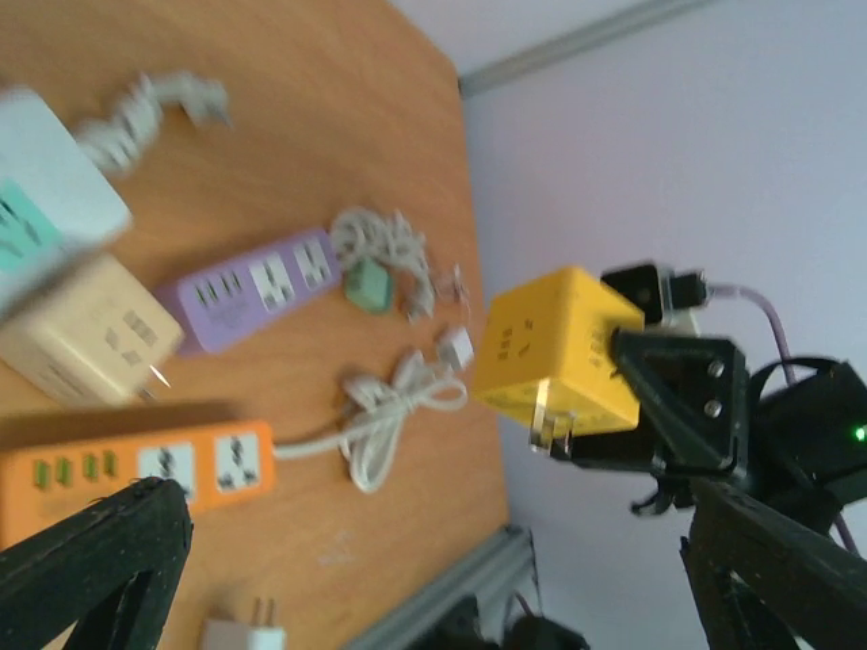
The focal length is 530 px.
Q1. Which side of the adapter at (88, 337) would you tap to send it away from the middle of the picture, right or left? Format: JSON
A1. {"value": "right"}

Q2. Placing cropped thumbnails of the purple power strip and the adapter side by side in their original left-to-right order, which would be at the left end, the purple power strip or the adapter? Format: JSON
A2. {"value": "the adapter"}

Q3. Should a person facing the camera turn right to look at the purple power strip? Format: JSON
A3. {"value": "yes"}

